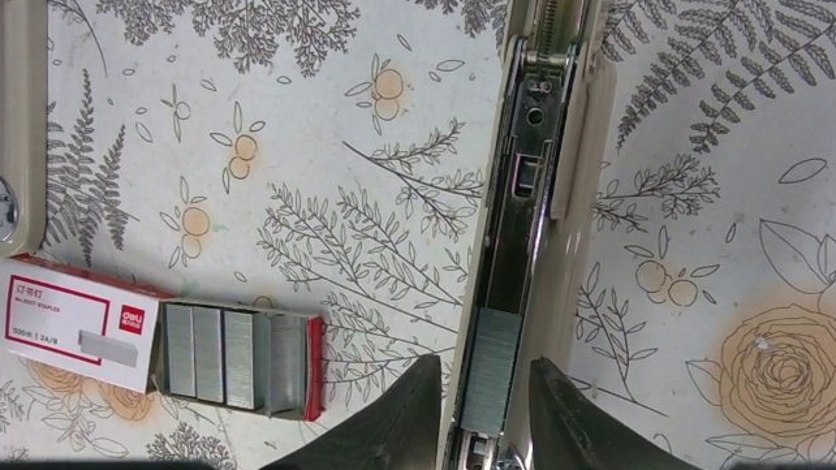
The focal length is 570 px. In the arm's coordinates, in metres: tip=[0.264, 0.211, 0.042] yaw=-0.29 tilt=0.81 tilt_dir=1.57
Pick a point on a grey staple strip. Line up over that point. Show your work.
Grey staple strip: pixel (499, 323)
Spot straight below the gripper: (490, 365)
Offset right in the image ~ 0.003 m
Offset up in the image ~ 0.011 m
Image right, in the arm's axes = (cos(yaw), sin(yaw)) = (cos(-0.29), sin(-0.29)) = (0.958, -0.286)
Image up, in the arm's axes = (-sin(yaw), cos(yaw)) = (0.286, 0.958)
Move = offset right * image right + offset up * image up = 0.003 * (0.958, -0.286) + 0.011 * (0.286, 0.958) = (0.006, 0.010) m
New position = tip + move = (0.264, 0.211) + (0.006, 0.010) = (0.270, 0.221) m
Distance to move = sqrt(0.006**2 + 0.010**2) = 0.012 m
Lined up before moving (within 0.02 m)? 0.012 < 0.02, so yes
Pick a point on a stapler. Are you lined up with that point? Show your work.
Stapler: pixel (560, 76)
Spot straight below the gripper: (490, 365)
Offset right in the image ~ 0.018 m
Offset up in the image ~ 0.075 m
Image right, in the arm's axes = (cos(yaw), sin(yaw)) = (cos(-0.29), sin(-0.29)) = (0.958, -0.286)
Image up, in the arm's axes = (-sin(yaw), cos(yaw)) = (0.286, 0.958)
Move = offset right * image right + offset up * image up = 0.018 * (0.958, -0.286) + 0.075 * (0.286, 0.958) = (0.039, 0.067) m
New position = tip + move = (0.264, 0.211) + (0.039, 0.067) = (0.303, 0.278) m
Distance to move = sqrt(0.039**2 + 0.067**2) = 0.078 m
Lined up (within 0.02 m)? 0.078 >= 0.02, so no
